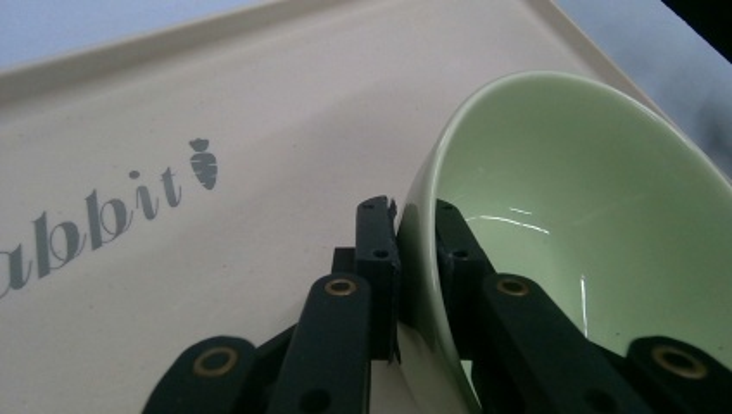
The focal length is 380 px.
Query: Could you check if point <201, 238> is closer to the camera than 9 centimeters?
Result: no
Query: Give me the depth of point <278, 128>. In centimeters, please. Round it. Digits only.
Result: 14
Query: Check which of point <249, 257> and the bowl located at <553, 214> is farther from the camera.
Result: bowl located at <553, 214>
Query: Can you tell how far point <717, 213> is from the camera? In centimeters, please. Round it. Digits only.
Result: 10
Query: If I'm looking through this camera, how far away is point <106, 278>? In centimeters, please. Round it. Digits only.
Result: 10
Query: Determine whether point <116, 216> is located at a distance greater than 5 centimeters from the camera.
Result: yes
